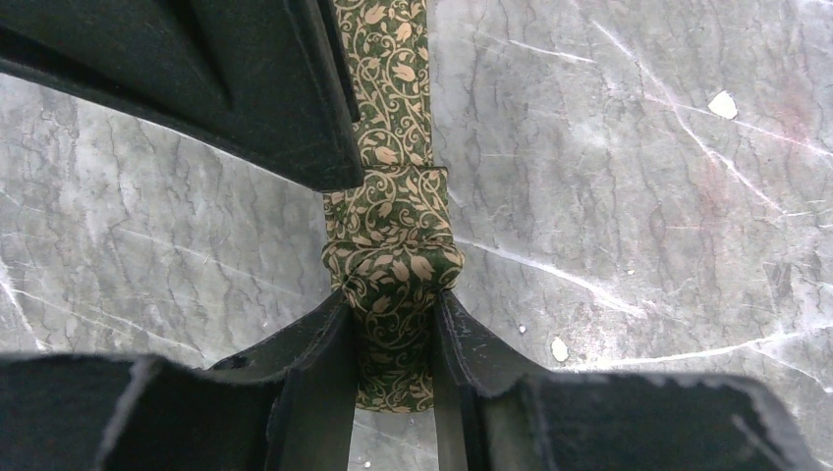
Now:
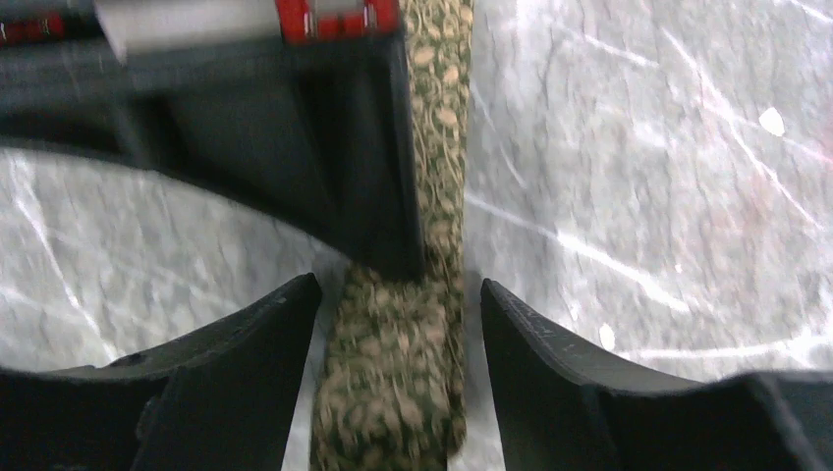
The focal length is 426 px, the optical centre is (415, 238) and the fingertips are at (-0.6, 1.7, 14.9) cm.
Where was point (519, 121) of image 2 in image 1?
[448, 137]
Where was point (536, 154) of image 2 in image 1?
[470, 169]
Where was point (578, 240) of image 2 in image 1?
[520, 252]
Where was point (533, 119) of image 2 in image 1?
[463, 133]
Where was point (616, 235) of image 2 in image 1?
[560, 243]
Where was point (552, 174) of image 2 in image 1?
[488, 187]
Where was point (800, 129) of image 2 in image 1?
[754, 109]
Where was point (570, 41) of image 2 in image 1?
[495, 48]
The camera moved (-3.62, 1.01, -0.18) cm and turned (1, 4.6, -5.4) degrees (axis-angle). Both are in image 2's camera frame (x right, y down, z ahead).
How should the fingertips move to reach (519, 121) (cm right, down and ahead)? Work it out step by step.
Match in image 1: (448, 137)
Lens distortion: small
Corrected for the turn = (448, 137) rotated by (-1, -4.6, 5.4) degrees = (423, 147)
Parallax in x = 423 - 519 = -96 px
Pixels from centre = 423 - 415 = 8 px
Depth = (focal length * move right - pixels from centre * move ahead) / parallax = (426 * (-3.62) - 8 * (-0.18)) / (-96) = (-1542.12 - (-1.44)) / (-96) = -1540.68 / (-96) = 16.0 cm
Right of the camera = (x - centre x) * depth / focal length = (519 - 415) * 16.0 / 426 = 3.9 cm
Down from the camera = (y - centre y) * depth / focal length = (121 - 238) * 16.0 / 426 = -4.4 cm
Offset = (right, down, depth) - fingertips = (3.9, -4.4, 16.0) - (-0.6, 1.7, 14.9) = (4.5, -6.1, 1.1) cm
Between the fingers? no
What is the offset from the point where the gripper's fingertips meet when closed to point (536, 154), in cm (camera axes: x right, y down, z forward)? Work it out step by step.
Match in image 1: (470, 169)
Lens distortion: small
Corrected for the turn = (470, 169) rotated by (-1, -4.6, 5.4) degrees = (441, 181)
Parallax in x = 441 - 536 = -95 px
Pixels from centre = 441 - 415 = 26 px
Depth = (focal length * move right - pixels from centre * move ahead) / parallax = (426 * (-3.62) - 26 * (-0.18)) / (-95) = (-1542.12 - (-4.68)) / (-95) = -1537.44 / (-95) = 16.2 cm
Right of the camera = (x - centre x) * depth / focal length = (536 - 415) * 16.2 / 426 = 4.6 cm
Down from the camera = (y - centre y) * depth / focal length = (154 - 238) * 16.2 / 426 = -3.2 cm
Offset = (right, down, depth) - fingertips = (4.6, -3.2, 16.2) - (-0.6, 1.7, 14.9) = (5.2, -4.9, 1.3) cm
Between the fingers? no
